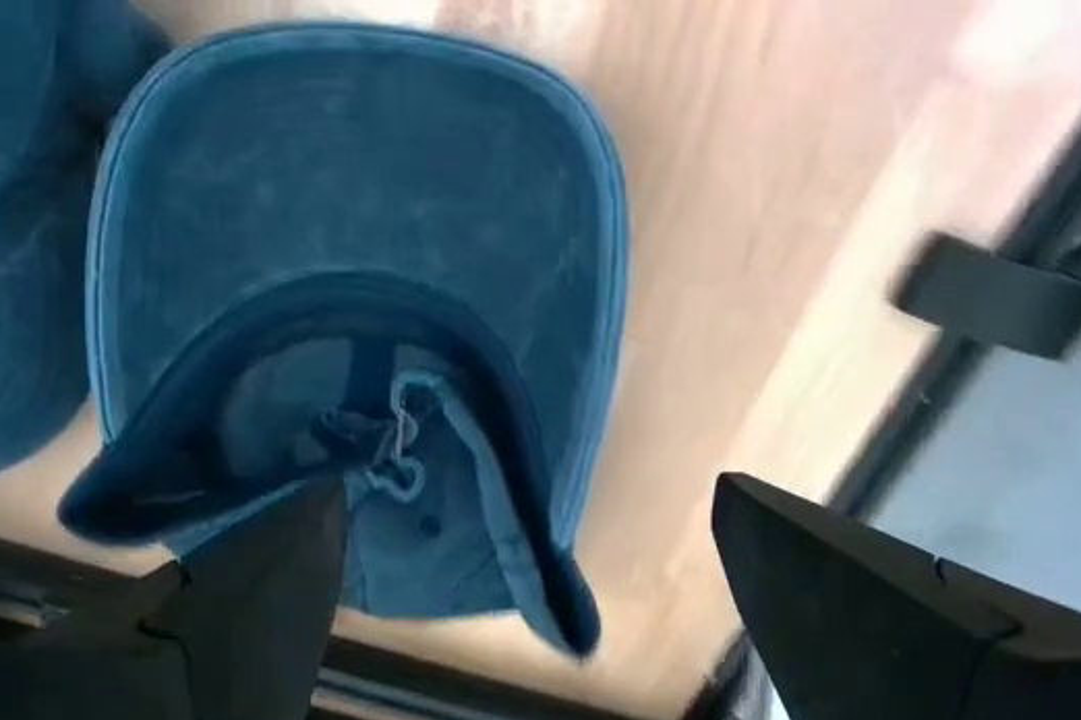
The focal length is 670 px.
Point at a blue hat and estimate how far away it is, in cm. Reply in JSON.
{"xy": [357, 270], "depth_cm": 20.9}
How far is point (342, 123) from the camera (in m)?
0.19
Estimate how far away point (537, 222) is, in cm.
18.1
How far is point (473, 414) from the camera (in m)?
0.20
